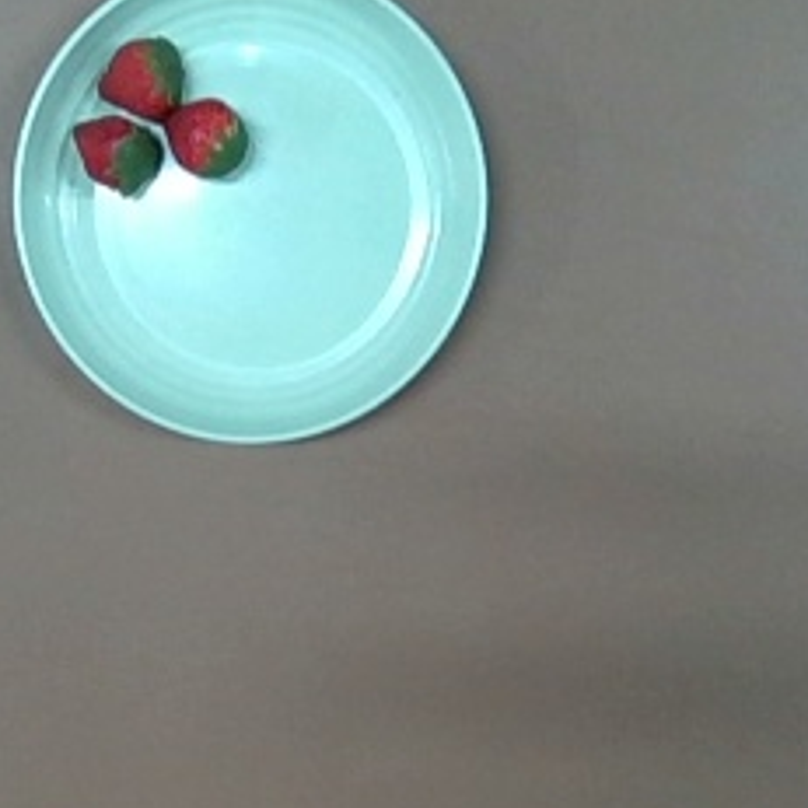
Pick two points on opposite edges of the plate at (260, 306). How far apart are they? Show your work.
Actual size ≈ 19.7 cm
Edges: (15, 199), (484, 199)
Apparent size = 484 − 15 = 469 px
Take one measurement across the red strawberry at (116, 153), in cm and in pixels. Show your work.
Actual size ≈ 3.7 cm
Edges: (77, 127), (153, 177)
Apparent size = √((153 − 77)² + (177 − 127)²) = 91 px
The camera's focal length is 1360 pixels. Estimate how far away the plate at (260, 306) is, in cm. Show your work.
Depth = focal length × actual size / apparent size = 1360 × 19.7 / 469 = 57.1 cm
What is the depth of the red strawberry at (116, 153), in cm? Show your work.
Depth = focal length × actual size / apparent size = 1360 × 3.7 / 91 = 55.3 cm
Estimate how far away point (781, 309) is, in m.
0.597
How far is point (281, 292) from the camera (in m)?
0.593
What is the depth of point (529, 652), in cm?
63.4
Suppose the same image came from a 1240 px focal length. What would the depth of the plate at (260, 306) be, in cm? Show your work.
Depth = focal length × actual size / apparent size = 1240 × 19.7 / 469 = 52.1 cm
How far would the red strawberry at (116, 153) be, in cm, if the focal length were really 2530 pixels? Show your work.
Depth = focal length × actual size / apparent size = 2530 × 3.7 / 91 = 102.9 cm
